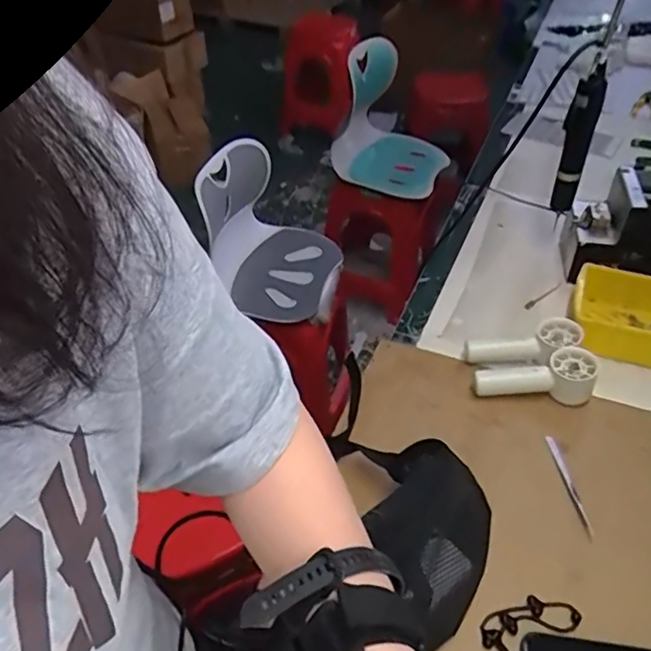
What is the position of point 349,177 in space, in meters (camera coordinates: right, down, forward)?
(0.065, -0.405, 1.598)

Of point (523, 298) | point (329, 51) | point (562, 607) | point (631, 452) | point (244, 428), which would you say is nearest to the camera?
point (244, 428)

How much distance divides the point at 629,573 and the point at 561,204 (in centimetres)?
53.8

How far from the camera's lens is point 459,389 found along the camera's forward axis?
2.489 feet

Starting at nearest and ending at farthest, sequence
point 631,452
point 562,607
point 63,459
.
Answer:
point 63,459, point 562,607, point 631,452

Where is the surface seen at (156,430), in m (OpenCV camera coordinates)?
(-0.084, 0.052, 0.291)

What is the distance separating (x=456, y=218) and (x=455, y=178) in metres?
1.028

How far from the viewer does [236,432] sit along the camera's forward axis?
1.075 feet

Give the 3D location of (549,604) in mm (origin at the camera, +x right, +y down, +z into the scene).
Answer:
(215, 267, 558)

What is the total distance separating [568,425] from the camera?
2.347 feet

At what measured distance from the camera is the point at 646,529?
0.611 metres

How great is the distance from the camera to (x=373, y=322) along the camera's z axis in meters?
1.803

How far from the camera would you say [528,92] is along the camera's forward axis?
1.333 metres

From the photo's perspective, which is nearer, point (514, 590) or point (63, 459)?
point (63, 459)

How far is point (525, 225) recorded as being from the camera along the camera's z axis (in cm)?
103.1

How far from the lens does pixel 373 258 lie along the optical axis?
6.797 feet

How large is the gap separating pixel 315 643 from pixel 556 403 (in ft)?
1.754

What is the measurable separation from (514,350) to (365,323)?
3.381 feet

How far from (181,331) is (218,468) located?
93mm

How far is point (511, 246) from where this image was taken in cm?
100.8

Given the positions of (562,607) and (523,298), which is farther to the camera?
(523,298)

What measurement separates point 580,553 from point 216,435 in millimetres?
453
